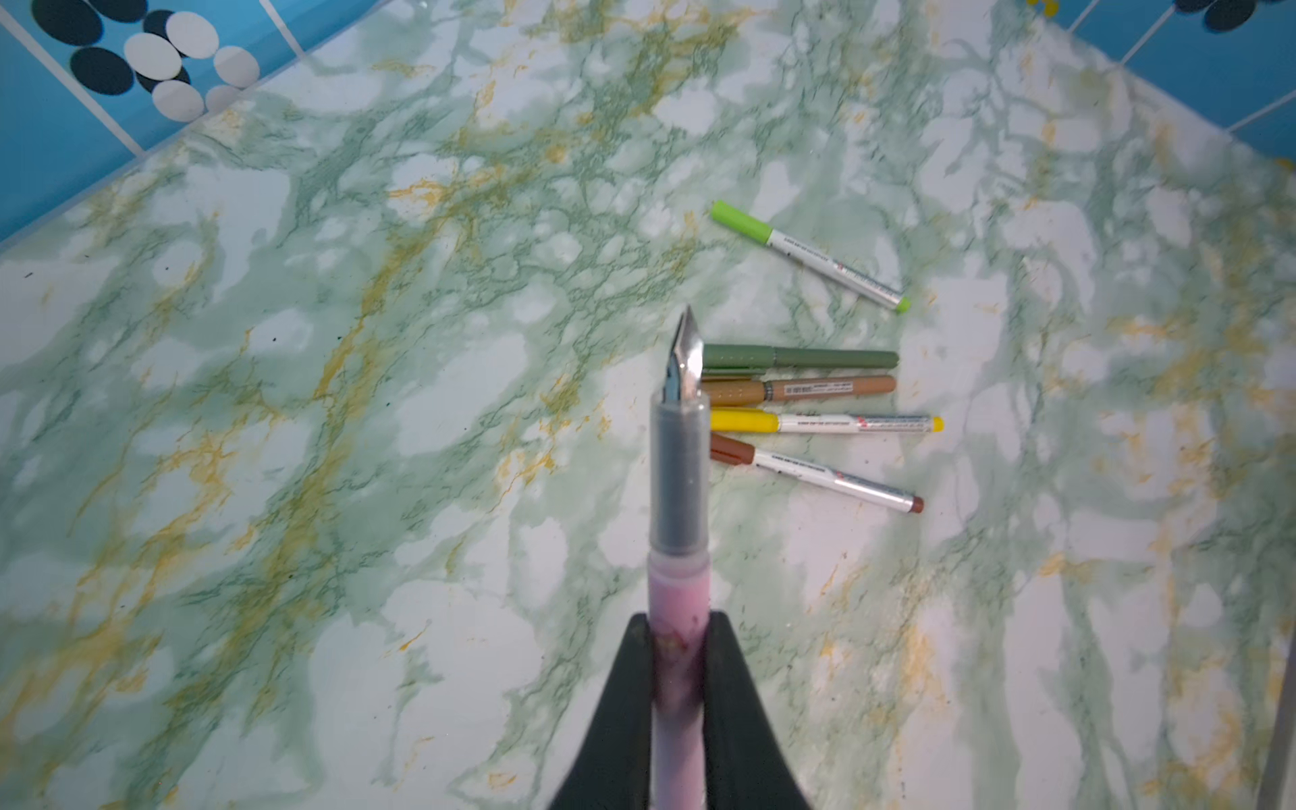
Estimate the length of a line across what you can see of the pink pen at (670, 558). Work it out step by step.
Physical size ≈ 1.1 cm
Edges: (648, 558), (709, 558)
Size in pixels = 709 - 648 = 61 px
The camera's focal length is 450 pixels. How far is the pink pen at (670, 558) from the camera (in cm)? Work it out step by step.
Depth = focal length * physical size / size in pixels = 450 * 1.1 / 61 = 8.1 cm
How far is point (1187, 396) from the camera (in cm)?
30.3
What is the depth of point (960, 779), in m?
0.224
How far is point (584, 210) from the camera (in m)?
0.299
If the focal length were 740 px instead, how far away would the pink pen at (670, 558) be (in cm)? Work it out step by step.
Depth = focal length * physical size / size in pixels = 740 * 1.1 / 61 = 13.3 cm
